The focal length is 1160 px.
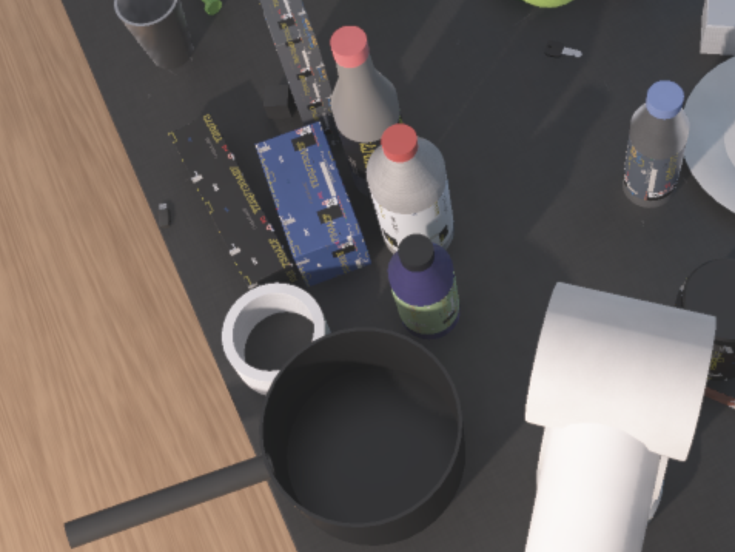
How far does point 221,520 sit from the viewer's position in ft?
5.713

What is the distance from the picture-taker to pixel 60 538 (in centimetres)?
176.3

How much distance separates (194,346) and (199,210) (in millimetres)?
715

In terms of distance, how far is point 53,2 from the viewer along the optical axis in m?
2.172

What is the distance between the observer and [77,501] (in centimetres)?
178.2

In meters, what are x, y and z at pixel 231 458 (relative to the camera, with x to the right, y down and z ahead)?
(-0.207, 0.278, 1.776)

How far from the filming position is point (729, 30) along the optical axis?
1.123 metres

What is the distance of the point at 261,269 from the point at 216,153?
138mm

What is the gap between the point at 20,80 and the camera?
2.110 m

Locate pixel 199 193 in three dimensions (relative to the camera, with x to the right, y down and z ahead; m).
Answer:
(-0.165, -0.081, 1.138)

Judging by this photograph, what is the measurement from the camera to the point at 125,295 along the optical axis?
6.266 feet

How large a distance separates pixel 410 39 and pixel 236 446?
2.617 feet

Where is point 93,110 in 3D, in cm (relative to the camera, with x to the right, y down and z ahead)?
(-48.9, -29.5, 206.3)

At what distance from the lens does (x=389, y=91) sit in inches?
40.14

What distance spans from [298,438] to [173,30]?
440 millimetres

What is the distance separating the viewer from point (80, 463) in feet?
5.925
